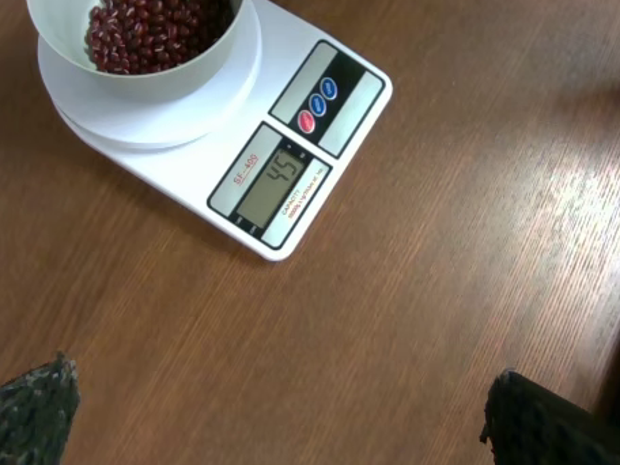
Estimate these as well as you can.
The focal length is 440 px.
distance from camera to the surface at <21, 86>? around 0.308 meters
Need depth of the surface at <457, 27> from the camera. around 0.341 meters
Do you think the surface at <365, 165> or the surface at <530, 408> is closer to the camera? the surface at <530, 408>
